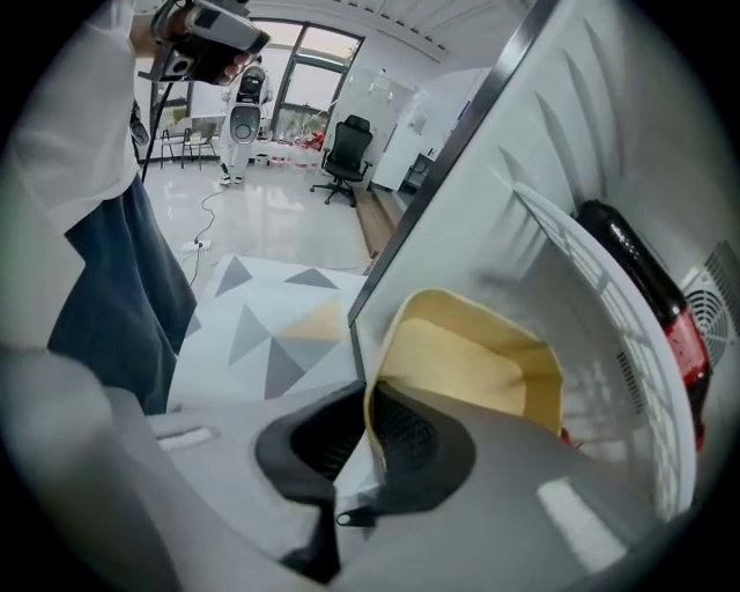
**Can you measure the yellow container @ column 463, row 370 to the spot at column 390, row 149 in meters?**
3.18 m.

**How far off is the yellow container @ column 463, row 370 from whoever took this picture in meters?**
0.13 m.

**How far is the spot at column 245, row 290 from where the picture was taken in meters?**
0.21 m.

